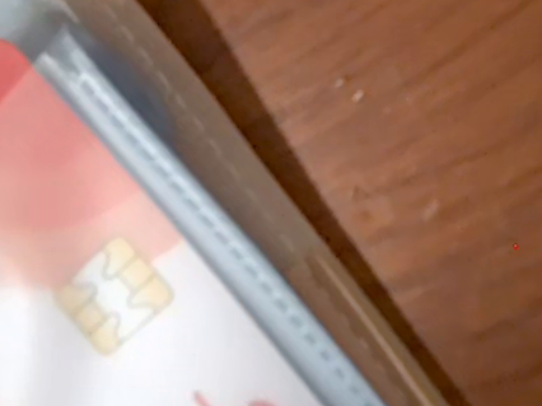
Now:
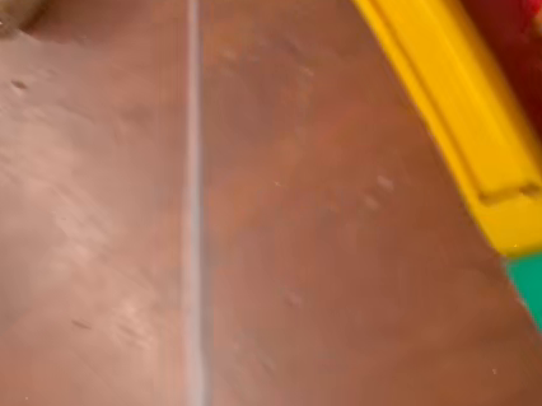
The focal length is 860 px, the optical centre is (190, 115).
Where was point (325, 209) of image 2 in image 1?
out of view
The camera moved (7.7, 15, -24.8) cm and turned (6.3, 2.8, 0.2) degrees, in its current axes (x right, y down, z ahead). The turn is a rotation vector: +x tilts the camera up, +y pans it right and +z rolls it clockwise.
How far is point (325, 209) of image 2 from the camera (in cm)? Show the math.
Same point in image 1: out of view, so can't triangulate
Depth: about 30.0 cm
